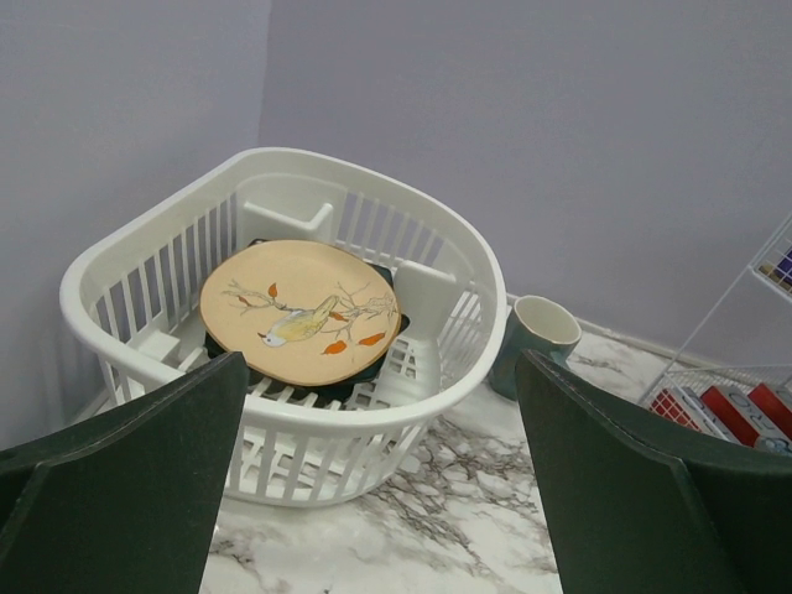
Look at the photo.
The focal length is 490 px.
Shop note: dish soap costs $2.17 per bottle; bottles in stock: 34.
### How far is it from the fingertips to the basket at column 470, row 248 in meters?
around 0.428 meters

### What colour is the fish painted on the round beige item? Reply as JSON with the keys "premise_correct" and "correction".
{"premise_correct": false, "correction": "The painted animal is a bird, not a fish."}

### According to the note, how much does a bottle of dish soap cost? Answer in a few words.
$2.17 per bottle

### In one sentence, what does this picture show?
A robot gripper's dark fingers reach toward a marble-patterned surface holding a white slatted basket with a decorated plate inside, a mug beside it and a wire rack of small boxes at the right.

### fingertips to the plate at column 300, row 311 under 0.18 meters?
no

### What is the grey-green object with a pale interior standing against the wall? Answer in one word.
Mug

